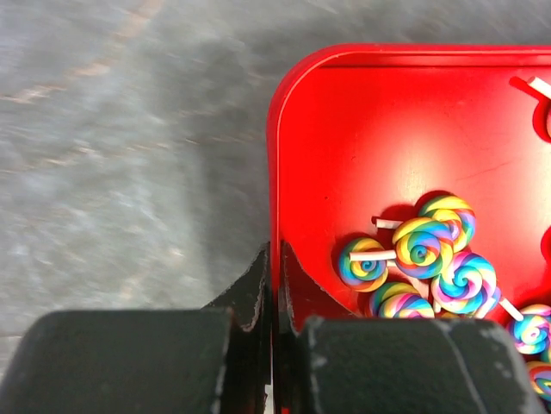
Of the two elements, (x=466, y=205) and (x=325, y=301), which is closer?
(x=325, y=301)

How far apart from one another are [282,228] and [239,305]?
0.233 ft

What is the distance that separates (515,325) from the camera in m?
0.160

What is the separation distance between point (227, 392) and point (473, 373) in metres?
0.027

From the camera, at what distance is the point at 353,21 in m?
0.130

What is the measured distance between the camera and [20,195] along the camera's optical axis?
0.145 m

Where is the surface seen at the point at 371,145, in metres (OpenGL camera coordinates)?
(0.038, 0.026, -0.141)

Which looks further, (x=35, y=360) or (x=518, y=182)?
(x=518, y=182)

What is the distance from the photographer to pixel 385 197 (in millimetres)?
147

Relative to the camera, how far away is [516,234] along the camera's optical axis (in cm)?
15.3

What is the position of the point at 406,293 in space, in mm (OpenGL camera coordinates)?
(56, -38, -150)

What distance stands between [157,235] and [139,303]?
0.037 metres

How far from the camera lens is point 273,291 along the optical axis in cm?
9.4

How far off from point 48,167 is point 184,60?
74 mm

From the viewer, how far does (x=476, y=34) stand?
133mm

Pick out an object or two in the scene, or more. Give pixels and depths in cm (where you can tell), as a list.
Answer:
- red tray (277, 147)
- candies (422, 246): 14.1 cm

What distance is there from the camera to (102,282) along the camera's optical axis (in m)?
0.158

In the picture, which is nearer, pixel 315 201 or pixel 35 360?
pixel 35 360
